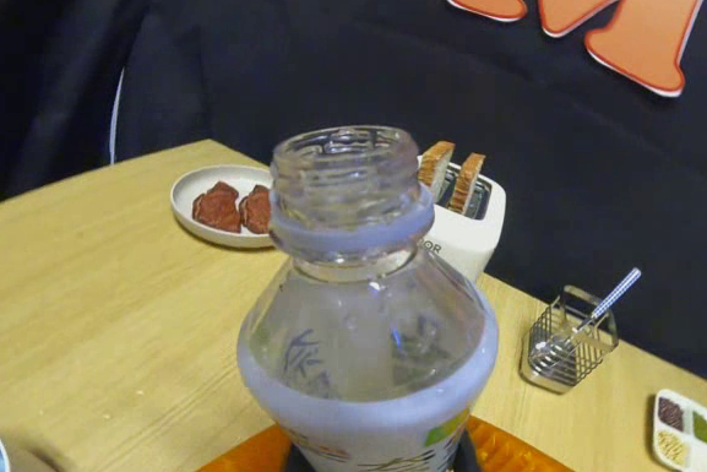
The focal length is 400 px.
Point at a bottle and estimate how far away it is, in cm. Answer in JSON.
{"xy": [366, 340], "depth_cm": 8.0}
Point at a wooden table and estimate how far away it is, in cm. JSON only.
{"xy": [83, 326], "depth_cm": 30.3}
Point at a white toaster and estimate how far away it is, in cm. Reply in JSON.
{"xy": [466, 221], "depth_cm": 34.5}
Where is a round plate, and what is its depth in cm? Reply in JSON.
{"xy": [221, 238], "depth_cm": 46.8}
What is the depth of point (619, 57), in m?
0.39
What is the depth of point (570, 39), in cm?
41.1
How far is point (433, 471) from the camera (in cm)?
10.3
